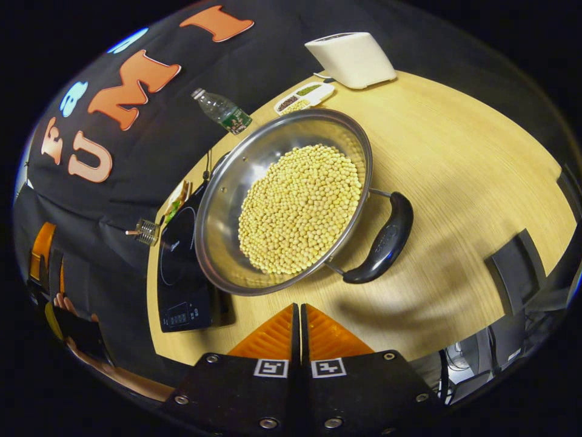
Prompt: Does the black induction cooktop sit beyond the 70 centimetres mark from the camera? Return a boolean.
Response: false

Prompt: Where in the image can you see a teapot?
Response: no teapot in this image

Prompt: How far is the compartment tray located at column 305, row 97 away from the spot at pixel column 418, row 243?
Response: 44.8 centimetres

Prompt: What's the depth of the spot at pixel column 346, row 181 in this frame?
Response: 21.1 centimetres

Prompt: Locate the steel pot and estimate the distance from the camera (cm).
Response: column 224, row 201, 30.7 centimetres

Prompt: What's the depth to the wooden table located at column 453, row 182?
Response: 15.3 centimetres

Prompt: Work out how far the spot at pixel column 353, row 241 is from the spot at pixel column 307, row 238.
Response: 5.1 centimetres

